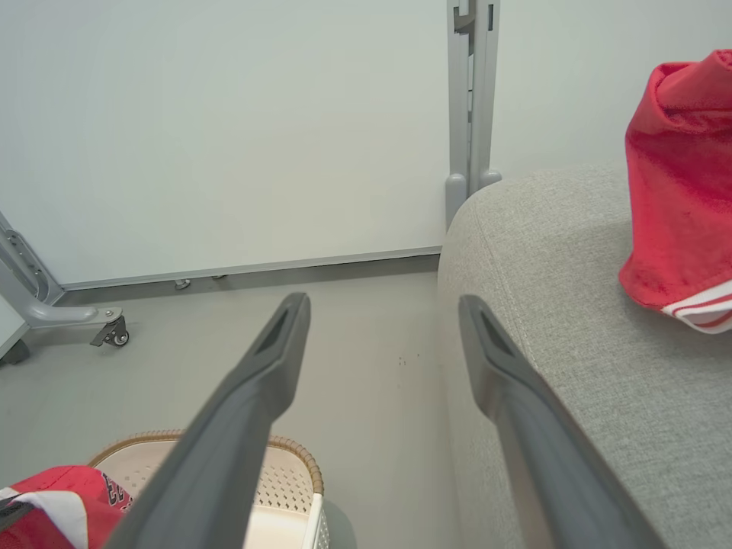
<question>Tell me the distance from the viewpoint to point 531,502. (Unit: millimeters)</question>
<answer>64 mm.</answer>
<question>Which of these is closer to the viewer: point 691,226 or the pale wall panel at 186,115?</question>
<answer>Point 691,226.</answer>
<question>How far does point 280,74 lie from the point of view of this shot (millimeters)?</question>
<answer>621 mm.</answer>
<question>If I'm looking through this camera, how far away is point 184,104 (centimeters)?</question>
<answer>65 cm.</answer>
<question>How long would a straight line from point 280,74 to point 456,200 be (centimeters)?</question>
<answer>39 cm.</answer>
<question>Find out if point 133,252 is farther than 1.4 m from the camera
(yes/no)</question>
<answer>No.</answer>
